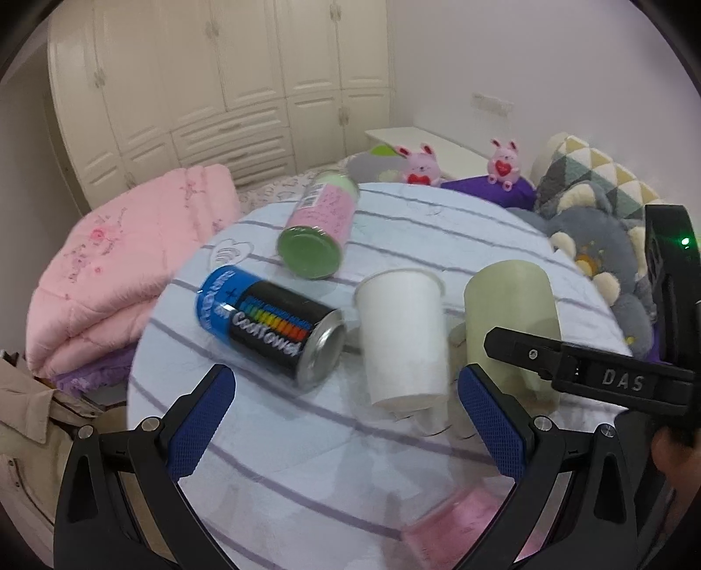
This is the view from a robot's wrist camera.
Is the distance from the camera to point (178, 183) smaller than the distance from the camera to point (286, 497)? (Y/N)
N
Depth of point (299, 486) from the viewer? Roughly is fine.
about 14 cm
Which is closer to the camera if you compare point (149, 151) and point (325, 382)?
point (325, 382)
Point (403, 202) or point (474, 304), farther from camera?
point (403, 202)
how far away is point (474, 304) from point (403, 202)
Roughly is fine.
about 24 cm
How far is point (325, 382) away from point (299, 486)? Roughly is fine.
about 8 cm
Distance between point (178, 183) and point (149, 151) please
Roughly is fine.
about 73 cm
